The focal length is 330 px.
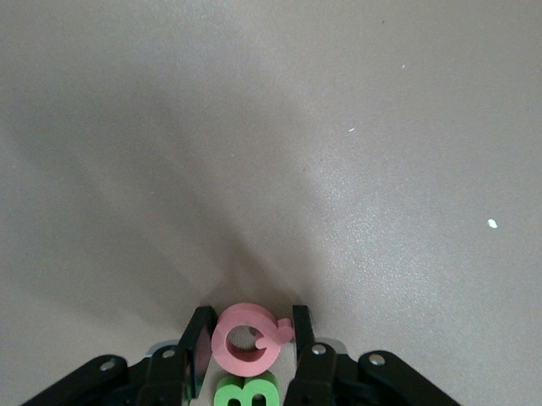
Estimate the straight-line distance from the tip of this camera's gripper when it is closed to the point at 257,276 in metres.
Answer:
0.028

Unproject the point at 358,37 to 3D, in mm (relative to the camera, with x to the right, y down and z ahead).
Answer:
(37, -73, 142)

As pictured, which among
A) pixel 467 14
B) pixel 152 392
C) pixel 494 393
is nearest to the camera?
pixel 152 392

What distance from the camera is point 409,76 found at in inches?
5.67

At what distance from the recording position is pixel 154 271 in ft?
0.498

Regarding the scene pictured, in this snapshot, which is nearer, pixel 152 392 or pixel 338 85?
pixel 152 392

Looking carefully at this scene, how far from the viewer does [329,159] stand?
0.148 meters

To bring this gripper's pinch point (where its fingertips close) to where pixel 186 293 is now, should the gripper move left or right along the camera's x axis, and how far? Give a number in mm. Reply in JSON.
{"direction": "left", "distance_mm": 30}

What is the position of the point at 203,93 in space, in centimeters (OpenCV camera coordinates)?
(-3.0, -4.9, 14.3)

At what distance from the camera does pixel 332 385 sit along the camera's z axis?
0.092 metres

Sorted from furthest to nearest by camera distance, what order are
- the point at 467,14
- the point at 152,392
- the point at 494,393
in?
the point at 494,393 > the point at 467,14 > the point at 152,392

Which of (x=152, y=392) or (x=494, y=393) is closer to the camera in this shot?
(x=152, y=392)

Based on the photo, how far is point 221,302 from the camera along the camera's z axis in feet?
0.506

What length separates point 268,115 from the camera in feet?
0.475

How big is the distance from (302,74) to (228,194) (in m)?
0.062

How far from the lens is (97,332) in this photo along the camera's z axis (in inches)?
6.10

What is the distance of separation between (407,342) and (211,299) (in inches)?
3.84

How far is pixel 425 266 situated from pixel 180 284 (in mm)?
116

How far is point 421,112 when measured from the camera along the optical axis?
0.479ft

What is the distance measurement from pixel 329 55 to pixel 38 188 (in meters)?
0.142

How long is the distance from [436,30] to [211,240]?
137 mm

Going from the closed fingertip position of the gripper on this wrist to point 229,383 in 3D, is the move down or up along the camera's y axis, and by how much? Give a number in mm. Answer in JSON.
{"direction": "down", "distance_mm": 25}

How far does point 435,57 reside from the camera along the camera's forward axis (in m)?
0.143

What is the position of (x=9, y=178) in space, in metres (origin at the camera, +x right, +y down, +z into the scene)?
(-0.118, -0.011, 0.146)

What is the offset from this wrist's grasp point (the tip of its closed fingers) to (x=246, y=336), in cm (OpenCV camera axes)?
(-0.2, 0.3, -0.8)

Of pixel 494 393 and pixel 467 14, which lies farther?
pixel 494 393

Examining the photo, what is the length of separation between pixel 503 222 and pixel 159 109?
0.546 ft
